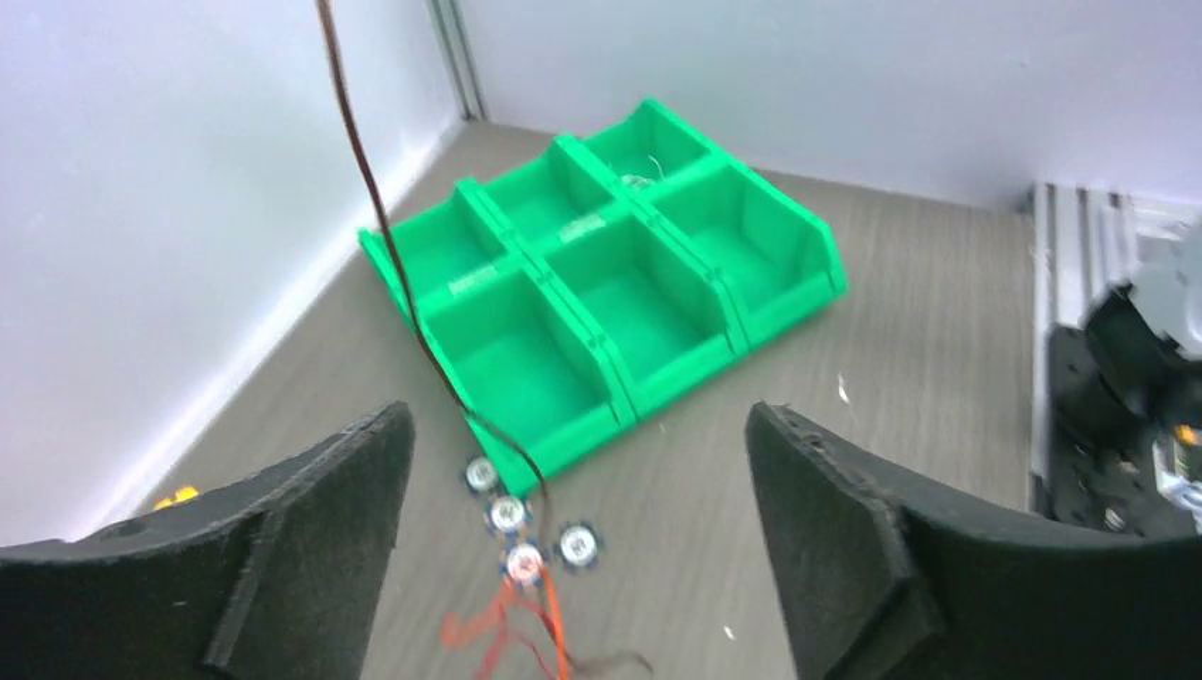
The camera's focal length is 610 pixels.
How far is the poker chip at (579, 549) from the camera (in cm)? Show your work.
Physical size ≈ 3.5 cm
Opposite edges: (579, 523), (579, 570)
Apparent size = 570 − 523 = 47 px
Distance = focal length × physical size / apparent size = 610 × 3.5 / 47 = 45.4 cm
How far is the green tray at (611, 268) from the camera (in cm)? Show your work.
Physical size ≈ 36.3 cm
Opposite edges: (445, 369), (754, 173)
Apparent size = √((754 − 445)² + (369 − 173)²) = 366 px
Distance = focal length × physical size / apparent size = 610 × 36.3 / 366 = 60.5 cm
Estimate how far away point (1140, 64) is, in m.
0.559
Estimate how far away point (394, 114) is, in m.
0.767
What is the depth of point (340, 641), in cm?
10.4
